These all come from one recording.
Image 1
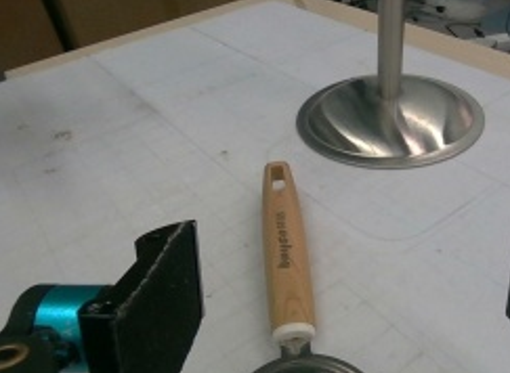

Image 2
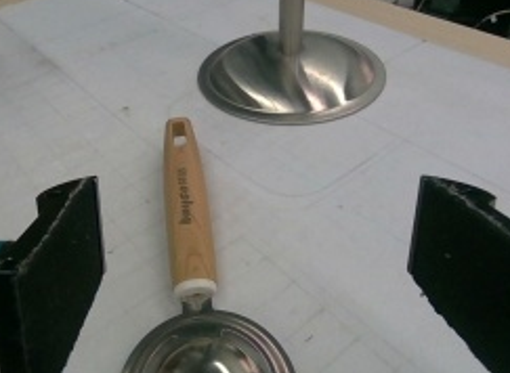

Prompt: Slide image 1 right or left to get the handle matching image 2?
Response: left

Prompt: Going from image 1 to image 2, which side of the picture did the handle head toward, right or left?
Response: left

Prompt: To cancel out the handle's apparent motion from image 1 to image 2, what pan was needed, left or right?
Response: left

